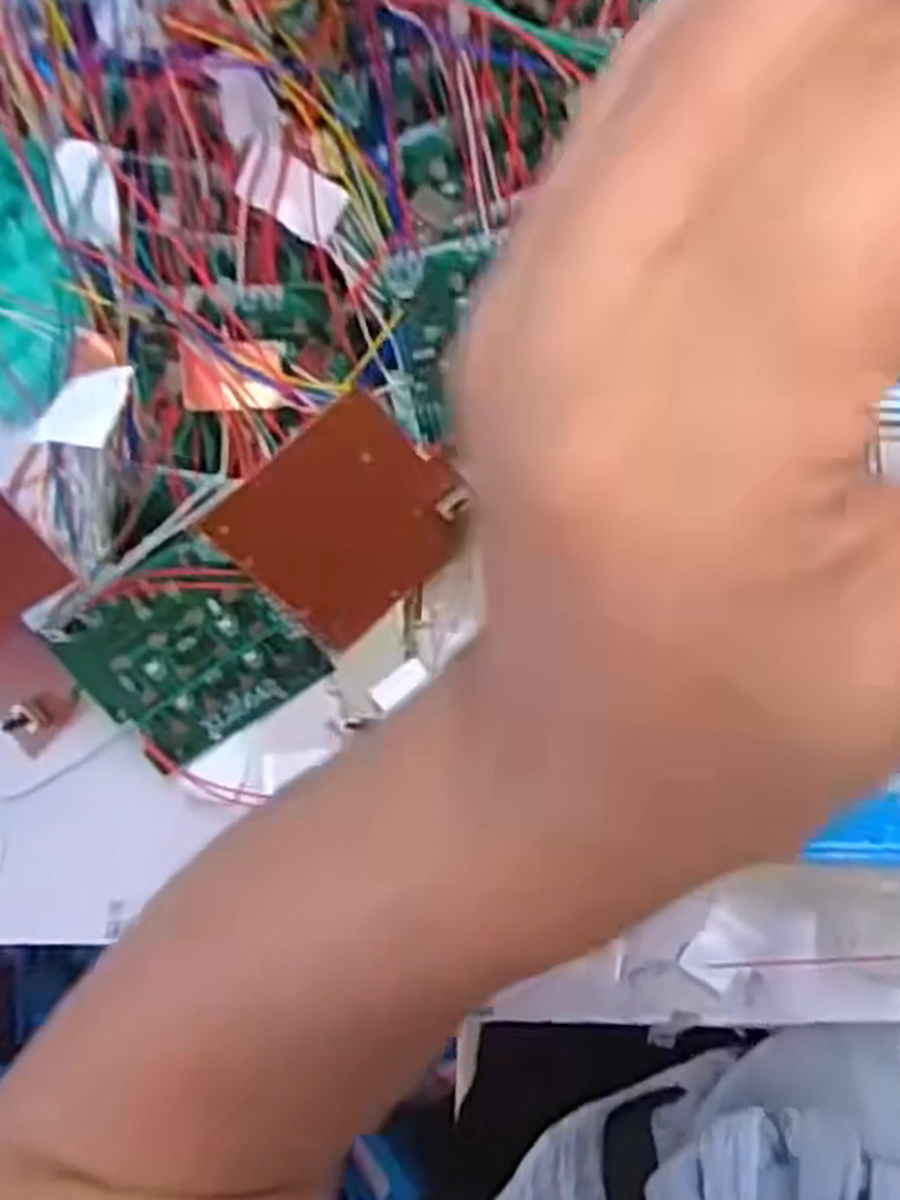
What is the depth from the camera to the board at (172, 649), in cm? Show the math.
Opposite edges: (111, 718), (265, 594)
Actual size across the view ≈ 6.9 cm
Size in pixels = √((265 − 111)² + (718 − 594)²) = 198 px
Focal length ≈ 1060 px
Depth = focal length × actual size ÷ size in pixels = 1060 × 6.9 ÷ 198 = 36.9 cm
